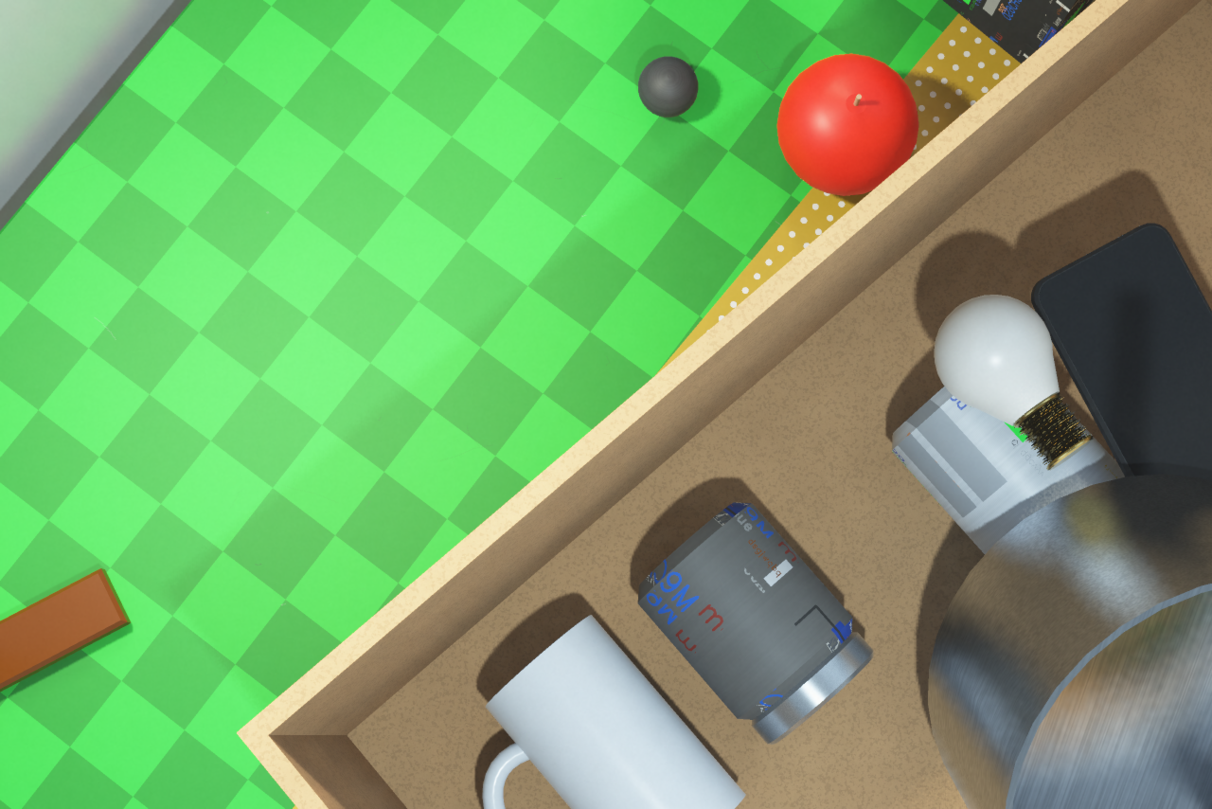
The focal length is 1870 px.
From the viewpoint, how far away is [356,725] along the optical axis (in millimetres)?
907

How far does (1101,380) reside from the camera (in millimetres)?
856

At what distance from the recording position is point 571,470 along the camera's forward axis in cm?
71.8

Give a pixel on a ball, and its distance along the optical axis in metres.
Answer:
(668, 86), 0.943 metres

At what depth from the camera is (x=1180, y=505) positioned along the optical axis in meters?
0.798

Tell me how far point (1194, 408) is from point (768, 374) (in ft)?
0.683

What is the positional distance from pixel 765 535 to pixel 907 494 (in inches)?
3.97

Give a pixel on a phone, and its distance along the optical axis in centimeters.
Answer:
(1137, 350), 85.8 centimeters

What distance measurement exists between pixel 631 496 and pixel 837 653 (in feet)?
0.458

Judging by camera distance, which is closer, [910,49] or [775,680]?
[775,680]

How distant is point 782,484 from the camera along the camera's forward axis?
0.935 meters

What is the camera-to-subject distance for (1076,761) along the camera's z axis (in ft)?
2.869

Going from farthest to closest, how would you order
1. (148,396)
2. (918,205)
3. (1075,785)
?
(148,396), (1075,785), (918,205)

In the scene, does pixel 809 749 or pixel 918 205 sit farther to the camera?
pixel 809 749

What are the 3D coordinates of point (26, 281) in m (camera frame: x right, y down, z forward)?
(-0.297, -0.063, 0.956)

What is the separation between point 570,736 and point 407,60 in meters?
0.366

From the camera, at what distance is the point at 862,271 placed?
870 mm

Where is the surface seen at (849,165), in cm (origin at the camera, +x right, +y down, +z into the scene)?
(11.9, -11.7, 91.1)

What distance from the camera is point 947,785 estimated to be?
0.910m
